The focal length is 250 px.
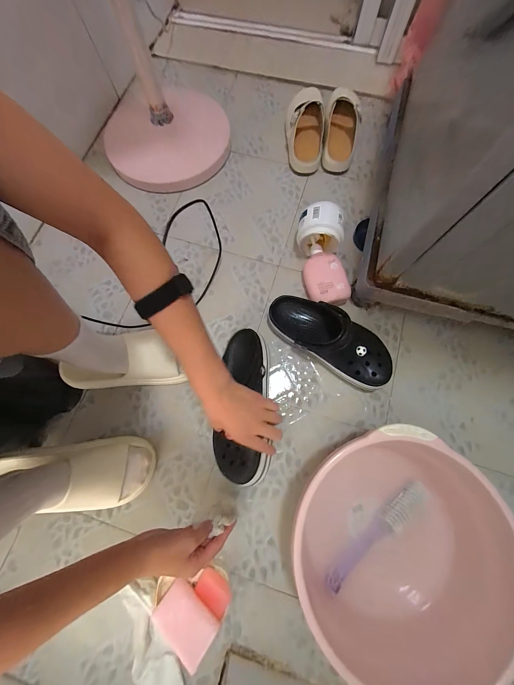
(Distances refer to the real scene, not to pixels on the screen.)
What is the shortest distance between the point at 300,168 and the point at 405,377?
579 mm

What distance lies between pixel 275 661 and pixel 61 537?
42.5 centimetres

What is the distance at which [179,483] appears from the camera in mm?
483

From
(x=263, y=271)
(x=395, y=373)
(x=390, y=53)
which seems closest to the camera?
(x=395, y=373)

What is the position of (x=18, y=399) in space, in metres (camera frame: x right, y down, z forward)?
(-0.428, 0.101, 0.452)

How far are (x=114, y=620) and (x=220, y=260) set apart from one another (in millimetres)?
711

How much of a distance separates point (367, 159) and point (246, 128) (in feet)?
1.15

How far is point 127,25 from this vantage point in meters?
0.49

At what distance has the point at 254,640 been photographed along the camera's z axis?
419 mm

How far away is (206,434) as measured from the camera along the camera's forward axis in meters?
0.50

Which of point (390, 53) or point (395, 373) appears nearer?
point (395, 373)

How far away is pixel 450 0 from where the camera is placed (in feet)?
1.81

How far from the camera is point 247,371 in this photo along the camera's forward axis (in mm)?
491

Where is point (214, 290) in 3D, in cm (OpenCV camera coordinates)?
(-9.9, -12.0, 58.5)

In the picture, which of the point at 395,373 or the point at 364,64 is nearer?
the point at 395,373

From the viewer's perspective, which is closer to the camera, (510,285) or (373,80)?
(510,285)

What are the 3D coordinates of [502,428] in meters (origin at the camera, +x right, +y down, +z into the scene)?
(0.492, 0.172, 0.506)

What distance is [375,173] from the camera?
658mm

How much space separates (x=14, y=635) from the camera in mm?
230

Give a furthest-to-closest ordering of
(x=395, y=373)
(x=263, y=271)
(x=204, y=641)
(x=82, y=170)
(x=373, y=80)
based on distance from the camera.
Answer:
1. (x=373, y=80)
2. (x=263, y=271)
3. (x=395, y=373)
4. (x=204, y=641)
5. (x=82, y=170)

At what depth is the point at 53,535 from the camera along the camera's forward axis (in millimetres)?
469

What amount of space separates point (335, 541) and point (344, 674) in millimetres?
143

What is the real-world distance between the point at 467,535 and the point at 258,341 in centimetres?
49.8
